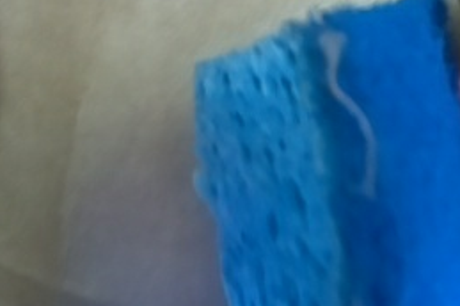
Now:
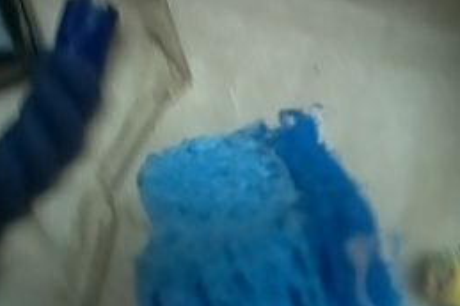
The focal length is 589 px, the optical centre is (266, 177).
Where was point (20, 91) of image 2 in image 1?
out of view
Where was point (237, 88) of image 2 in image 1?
out of view
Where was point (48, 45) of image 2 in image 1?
out of view
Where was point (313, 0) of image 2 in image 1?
out of view
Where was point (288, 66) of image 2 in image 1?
out of view
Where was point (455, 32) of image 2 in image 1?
out of view
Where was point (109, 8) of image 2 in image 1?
out of view
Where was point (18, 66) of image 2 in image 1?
out of view
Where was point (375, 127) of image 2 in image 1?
out of view
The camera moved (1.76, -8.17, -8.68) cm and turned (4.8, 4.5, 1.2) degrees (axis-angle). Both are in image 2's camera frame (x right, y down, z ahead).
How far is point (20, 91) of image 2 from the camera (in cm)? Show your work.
In image 1: out of view, so can't triangulate
Depth ~ 14.6 cm
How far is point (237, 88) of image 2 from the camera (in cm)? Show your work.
In image 1: out of view, so can't triangulate
Depth ~ 15.7 cm
